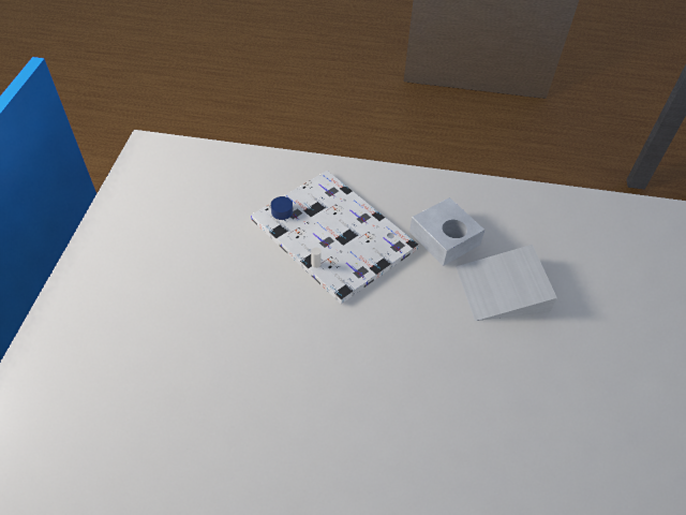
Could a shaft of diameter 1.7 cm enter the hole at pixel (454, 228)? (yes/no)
Yes

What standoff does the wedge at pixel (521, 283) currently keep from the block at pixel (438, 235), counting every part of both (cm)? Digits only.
1.1

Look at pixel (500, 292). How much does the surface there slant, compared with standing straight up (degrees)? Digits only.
74

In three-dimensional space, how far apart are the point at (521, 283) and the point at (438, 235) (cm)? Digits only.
13.4

